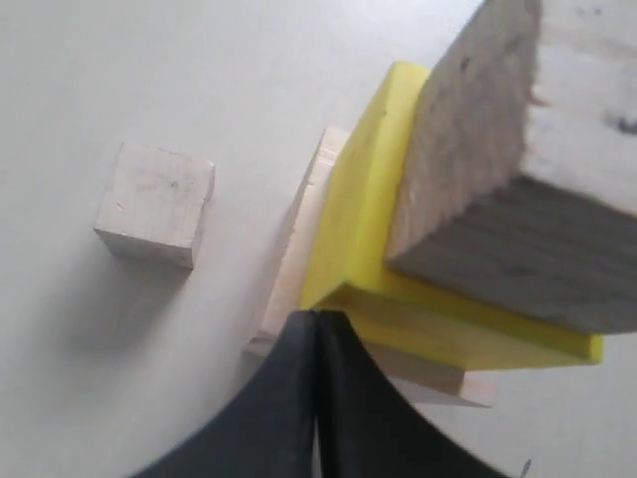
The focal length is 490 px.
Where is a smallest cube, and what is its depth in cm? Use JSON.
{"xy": [157, 194], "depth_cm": 20.0}
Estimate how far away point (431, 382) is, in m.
0.158
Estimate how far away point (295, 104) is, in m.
0.273
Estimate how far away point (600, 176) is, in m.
0.060
